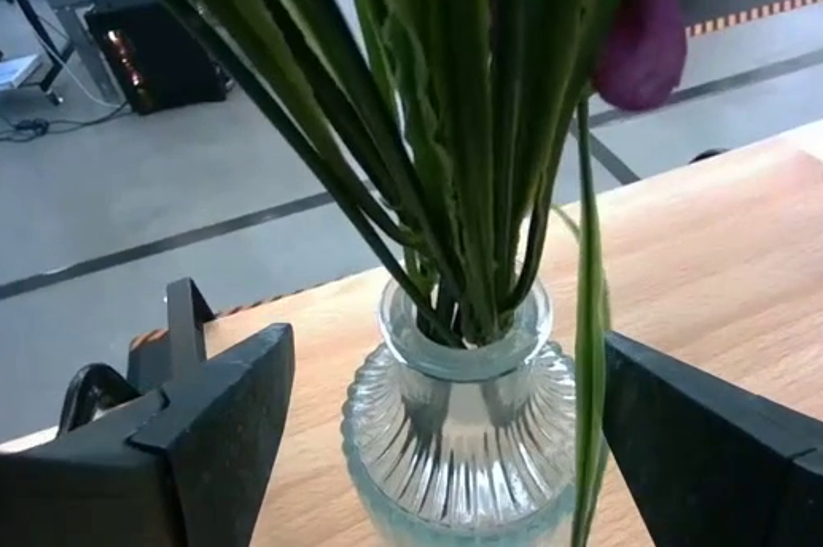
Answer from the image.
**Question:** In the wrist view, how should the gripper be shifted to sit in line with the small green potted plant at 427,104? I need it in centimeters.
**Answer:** 0.7 left, 5.2 up

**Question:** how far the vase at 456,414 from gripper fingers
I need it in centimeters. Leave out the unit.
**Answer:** 1.2

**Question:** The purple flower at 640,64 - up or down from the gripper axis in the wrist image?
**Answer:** up

